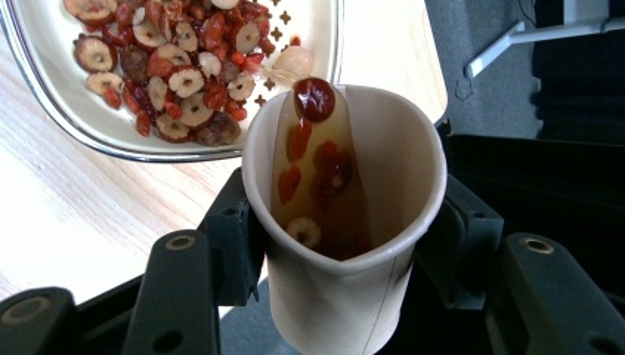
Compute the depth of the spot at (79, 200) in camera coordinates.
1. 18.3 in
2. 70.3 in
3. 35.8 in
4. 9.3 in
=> 4
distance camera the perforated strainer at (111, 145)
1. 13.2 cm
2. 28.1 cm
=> 1
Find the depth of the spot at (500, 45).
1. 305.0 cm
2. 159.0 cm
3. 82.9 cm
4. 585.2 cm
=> 2
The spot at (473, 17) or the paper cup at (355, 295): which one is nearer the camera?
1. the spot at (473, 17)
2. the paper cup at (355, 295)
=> 2
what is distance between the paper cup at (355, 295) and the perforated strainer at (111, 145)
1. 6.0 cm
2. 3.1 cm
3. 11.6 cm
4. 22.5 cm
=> 3
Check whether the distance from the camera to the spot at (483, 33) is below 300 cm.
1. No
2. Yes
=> 2
